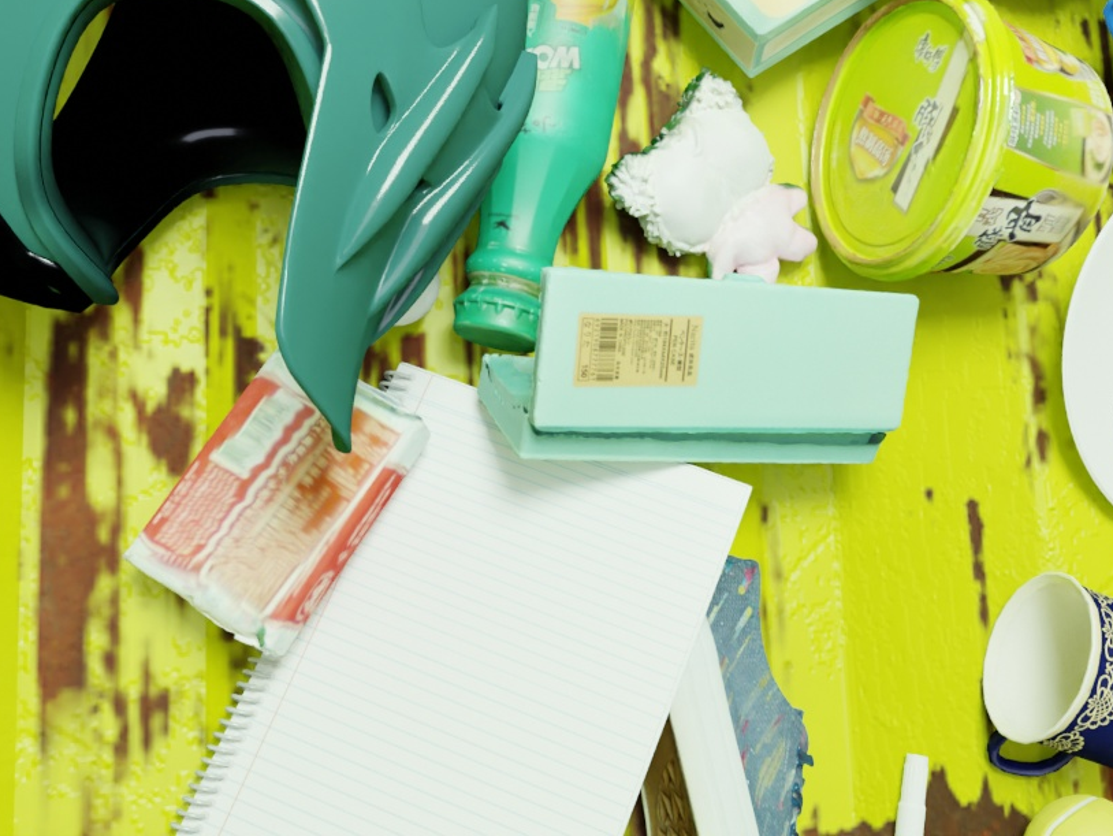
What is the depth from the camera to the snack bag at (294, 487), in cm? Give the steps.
Edges: (366, 384), (204, 615)
True size parallel to the image plane ≈ 12.1 cm
Apparent size = √((366 − 204)² + (615 − 384)²) = 282 px
Focal length ≈ 1250 px
Distance = focal length × true size ÷ apparent size = 1250 × 12.1 ÷ 282 = 53.6 cm
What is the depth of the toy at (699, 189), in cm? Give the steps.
Edges: (681, 98), (815, 250)
True size parallel to the image plane ≈ 10.3 cm
Apparent size = √((815 − 681)² + (250 − 98)²) = 203 px
Distance = focal length × true size ÷ apparent size = 1250 × 10.3 ÷ 203 = 63.4 cm
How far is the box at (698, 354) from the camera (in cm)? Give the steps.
Edges: (483, 360), (907, 382)
True size parallel to the image plane ≈ 19.1 cm
Apparent size = √((907 − 483)² + (382 − 360)²) = 425 px
Distance = focal length × true size ÷ apparent size = 1250 × 19.1 ÷ 425 = 56.2 cm
